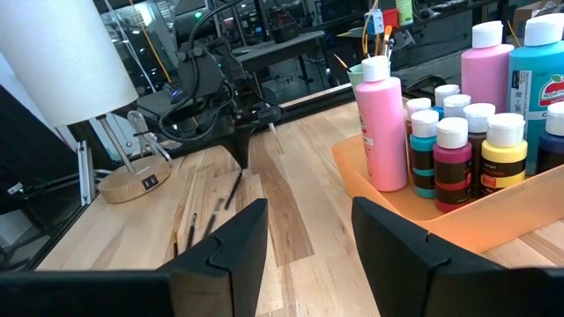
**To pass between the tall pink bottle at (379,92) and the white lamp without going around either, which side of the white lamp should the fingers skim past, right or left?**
Right.

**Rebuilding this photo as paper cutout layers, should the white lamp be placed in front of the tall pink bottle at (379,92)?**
No.

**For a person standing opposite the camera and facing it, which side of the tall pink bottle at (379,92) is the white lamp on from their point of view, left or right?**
Right.

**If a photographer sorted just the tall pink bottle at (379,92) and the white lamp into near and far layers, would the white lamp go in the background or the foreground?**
The background.

